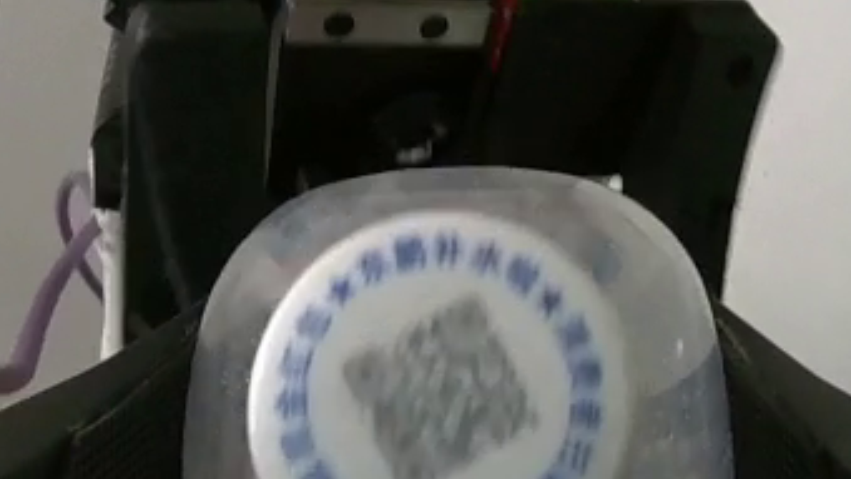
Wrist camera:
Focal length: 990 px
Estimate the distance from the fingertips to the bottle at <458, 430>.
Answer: The fingertips are 60 millimeters from the bottle at <458, 430>.
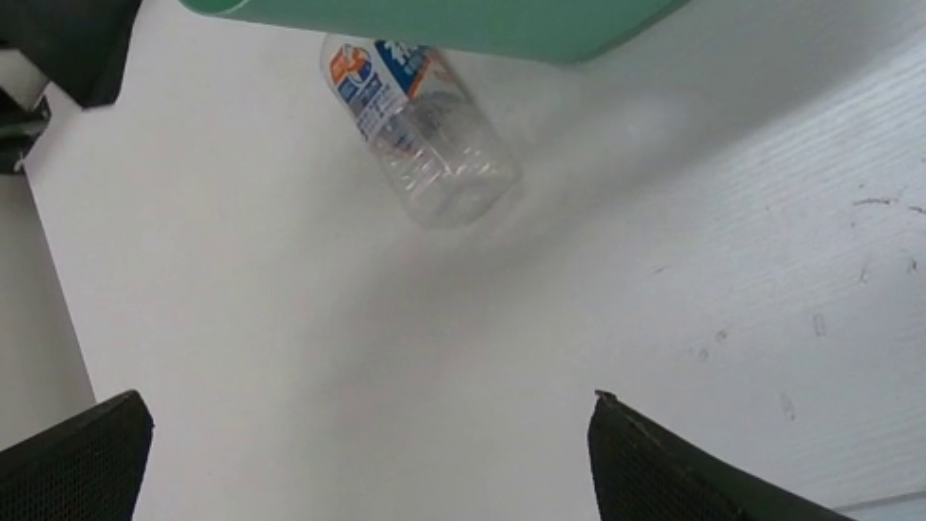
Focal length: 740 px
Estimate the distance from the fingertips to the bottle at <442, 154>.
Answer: The fingertips are 396 millimeters from the bottle at <442, 154>.
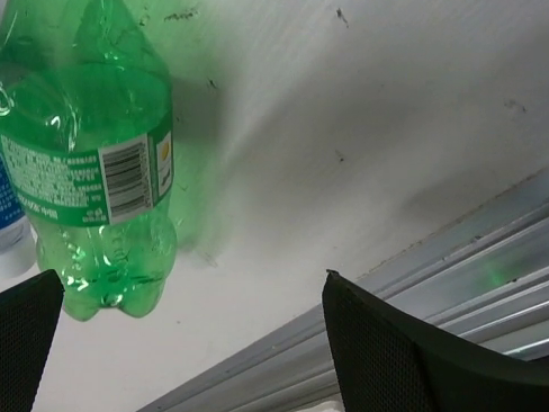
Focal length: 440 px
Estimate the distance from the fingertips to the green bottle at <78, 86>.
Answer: The fingertips are 71 millimeters from the green bottle at <78, 86>.
